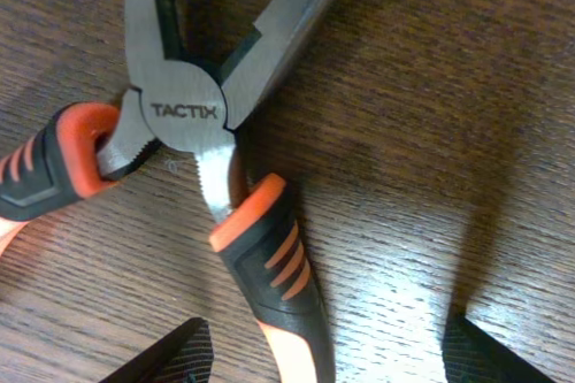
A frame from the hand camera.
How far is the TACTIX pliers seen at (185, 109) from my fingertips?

6.3 cm

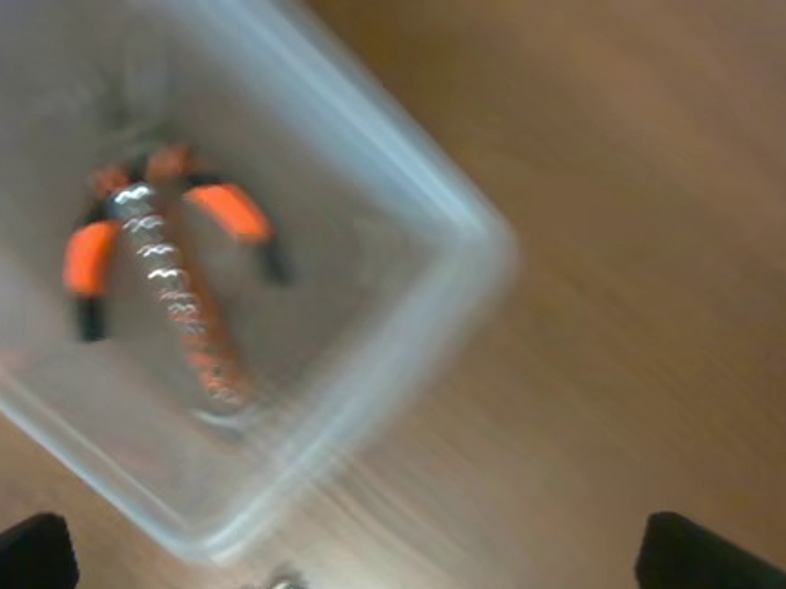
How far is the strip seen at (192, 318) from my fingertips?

25.3 cm

